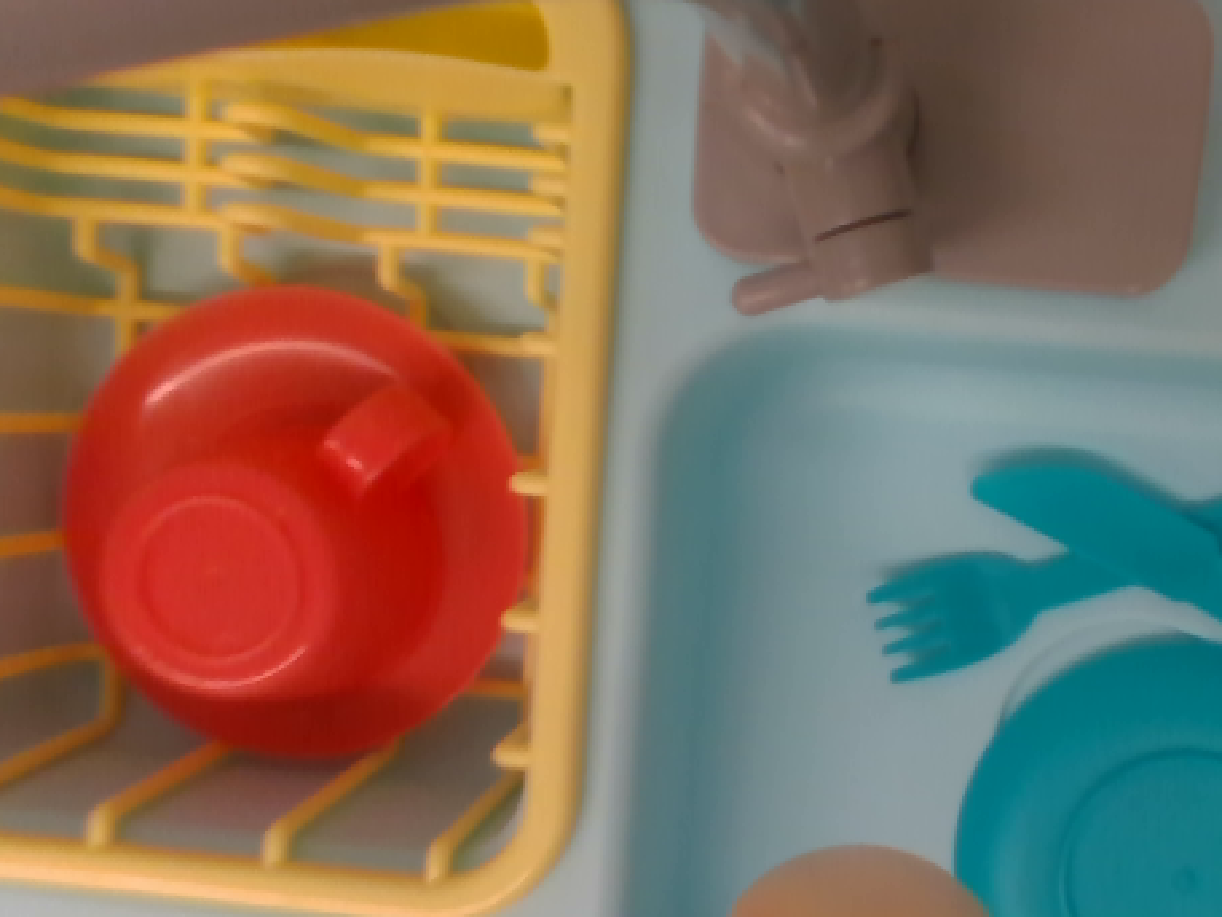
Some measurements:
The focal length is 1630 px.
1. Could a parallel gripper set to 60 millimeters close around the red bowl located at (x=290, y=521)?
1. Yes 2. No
2.
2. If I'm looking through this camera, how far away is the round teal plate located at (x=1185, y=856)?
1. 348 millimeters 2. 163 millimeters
1.
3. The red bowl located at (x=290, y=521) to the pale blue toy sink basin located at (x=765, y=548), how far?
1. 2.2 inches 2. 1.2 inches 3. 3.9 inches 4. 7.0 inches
3.
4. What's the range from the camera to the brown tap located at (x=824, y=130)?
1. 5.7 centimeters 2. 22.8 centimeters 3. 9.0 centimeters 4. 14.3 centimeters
2.
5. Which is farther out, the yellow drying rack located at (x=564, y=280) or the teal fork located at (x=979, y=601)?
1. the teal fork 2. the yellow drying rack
1.
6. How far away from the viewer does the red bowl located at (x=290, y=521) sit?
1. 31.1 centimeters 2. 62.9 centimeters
1.
